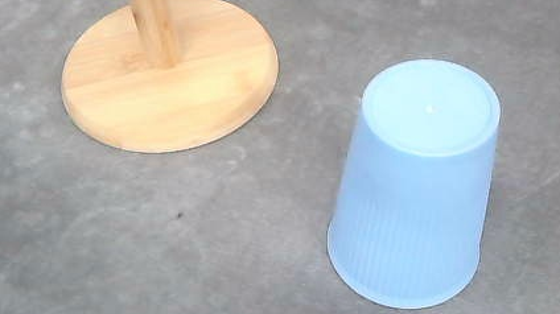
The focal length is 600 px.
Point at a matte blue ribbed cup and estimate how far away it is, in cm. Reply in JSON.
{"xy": [415, 181], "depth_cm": 24.7}
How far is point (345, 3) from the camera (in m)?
0.462
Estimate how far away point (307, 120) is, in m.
0.394
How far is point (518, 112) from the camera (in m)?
0.388
